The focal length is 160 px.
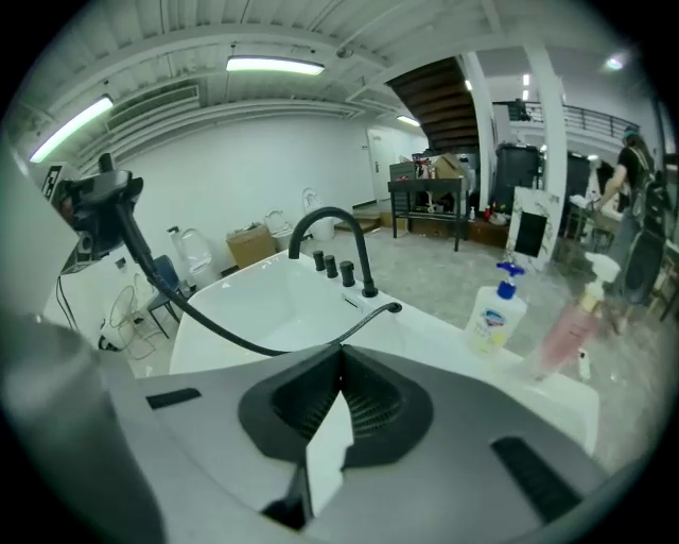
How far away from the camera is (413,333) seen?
1.178 ft

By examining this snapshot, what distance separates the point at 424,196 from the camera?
7.517ft

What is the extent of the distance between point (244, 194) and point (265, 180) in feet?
1.464

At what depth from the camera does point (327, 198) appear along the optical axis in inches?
126.35

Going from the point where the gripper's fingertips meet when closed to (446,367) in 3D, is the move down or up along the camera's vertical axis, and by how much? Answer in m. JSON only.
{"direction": "down", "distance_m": 0.171}

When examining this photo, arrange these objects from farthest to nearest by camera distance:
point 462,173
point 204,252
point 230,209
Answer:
1. point 230,209
2. point 204,252
3. point 462,173

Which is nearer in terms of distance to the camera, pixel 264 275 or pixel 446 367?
pixel 446 367

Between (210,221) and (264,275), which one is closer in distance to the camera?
(264,275)

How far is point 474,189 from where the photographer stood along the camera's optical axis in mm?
1902

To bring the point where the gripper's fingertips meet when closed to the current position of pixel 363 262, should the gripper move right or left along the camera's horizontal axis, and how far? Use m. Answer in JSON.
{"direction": "right", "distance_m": 0.066}

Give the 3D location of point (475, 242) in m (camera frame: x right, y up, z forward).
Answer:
(1.789, 0.376, 1.771)

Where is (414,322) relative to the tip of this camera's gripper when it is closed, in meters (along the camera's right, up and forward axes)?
(0.186, -0.076, 0.264)

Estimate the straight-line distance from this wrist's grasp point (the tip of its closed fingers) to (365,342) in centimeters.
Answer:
48.2

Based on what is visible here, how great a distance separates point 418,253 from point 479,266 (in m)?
0.694

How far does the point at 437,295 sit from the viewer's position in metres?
1.169

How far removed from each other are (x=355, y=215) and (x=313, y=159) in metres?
1.466

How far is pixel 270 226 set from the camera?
2502 mm

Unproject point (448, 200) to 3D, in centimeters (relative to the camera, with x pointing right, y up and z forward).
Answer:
(161.2, 107.6, 207.0)

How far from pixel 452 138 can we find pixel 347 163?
2.426 meters

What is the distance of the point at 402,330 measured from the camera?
0.387 meters

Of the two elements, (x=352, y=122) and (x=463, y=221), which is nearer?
(x=463, y=221)

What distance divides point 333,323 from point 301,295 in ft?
1.037

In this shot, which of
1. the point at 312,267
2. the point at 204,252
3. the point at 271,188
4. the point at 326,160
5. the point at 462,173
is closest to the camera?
the point at 312,267

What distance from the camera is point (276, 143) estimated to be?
226.9 centimetres

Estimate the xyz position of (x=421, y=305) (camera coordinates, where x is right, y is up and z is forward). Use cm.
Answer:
(59.9, -26.3, 112.7)

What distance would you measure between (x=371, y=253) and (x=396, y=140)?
4248 millimetres

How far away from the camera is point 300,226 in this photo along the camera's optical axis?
323 mm
